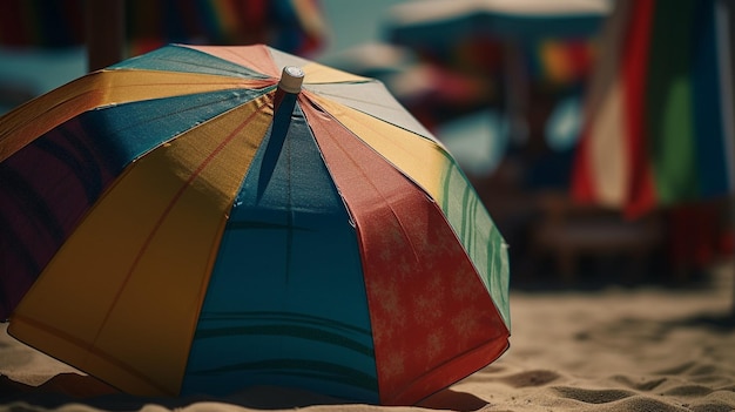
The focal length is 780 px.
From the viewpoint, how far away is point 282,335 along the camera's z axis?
89.5 inches

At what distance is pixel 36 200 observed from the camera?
2277 mm

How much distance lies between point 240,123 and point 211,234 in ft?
1.23

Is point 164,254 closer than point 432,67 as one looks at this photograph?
Yes

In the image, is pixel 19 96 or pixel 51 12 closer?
pixel 51 12

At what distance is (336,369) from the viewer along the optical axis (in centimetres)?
234

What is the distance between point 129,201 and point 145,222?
75 millimetres

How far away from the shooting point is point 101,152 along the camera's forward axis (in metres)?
2.29

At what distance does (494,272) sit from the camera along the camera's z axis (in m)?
2.76

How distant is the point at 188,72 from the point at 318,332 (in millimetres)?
965

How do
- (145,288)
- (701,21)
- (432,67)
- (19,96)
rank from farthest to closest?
1. (432,67)
2. (19,96)
3. (701,21)
4. (145,288)

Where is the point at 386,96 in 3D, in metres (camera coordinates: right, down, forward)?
(0.07, -0.42, 3.02)

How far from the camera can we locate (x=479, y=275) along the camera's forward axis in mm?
2523

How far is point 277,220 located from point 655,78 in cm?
387

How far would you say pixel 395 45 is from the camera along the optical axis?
1168 centimetres

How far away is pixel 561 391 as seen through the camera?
2824 mm

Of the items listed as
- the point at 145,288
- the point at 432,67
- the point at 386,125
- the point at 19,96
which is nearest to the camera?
the point at 145,288

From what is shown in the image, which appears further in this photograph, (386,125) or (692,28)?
(692,28)

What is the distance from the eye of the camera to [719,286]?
688 cm

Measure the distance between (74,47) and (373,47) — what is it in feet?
30.0

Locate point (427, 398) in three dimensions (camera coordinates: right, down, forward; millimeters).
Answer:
(212, 675, 2740)

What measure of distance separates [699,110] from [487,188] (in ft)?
10.0

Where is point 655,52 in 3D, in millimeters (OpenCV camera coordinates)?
(1955, -1043, 5305)
